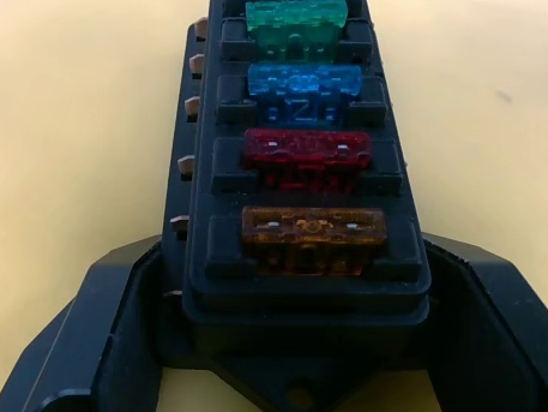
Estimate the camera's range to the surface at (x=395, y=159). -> Its depth is about 8.3 centimeters.
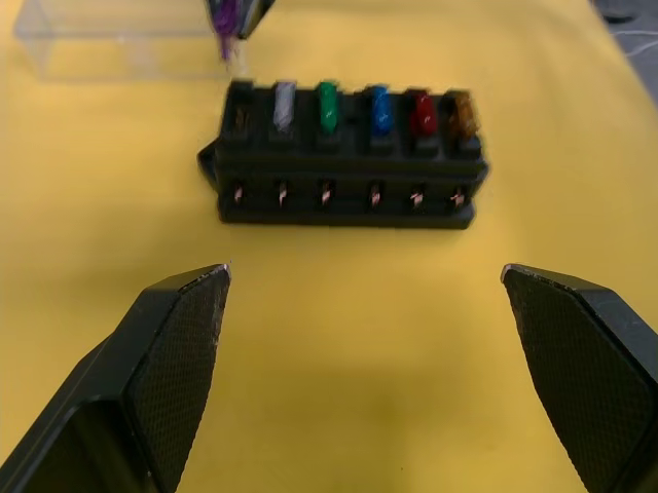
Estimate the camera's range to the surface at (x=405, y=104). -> Its depth is about 14.3 centimeters.
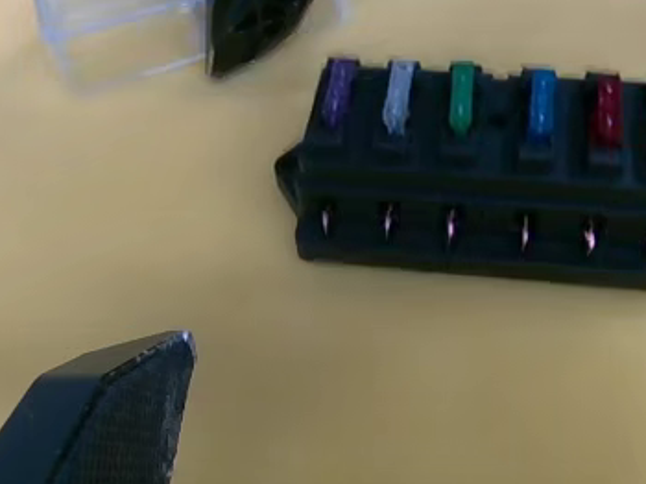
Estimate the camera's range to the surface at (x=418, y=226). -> Its depth is about 17.2 centimeters.
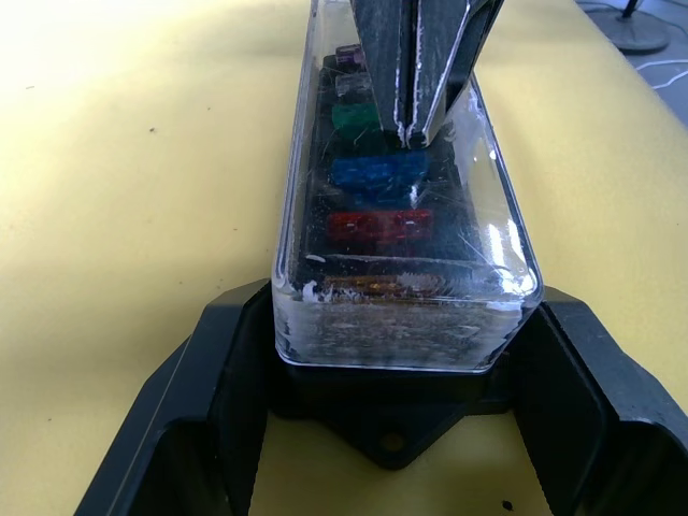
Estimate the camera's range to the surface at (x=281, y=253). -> Its depth is about 6.7 centimeters.
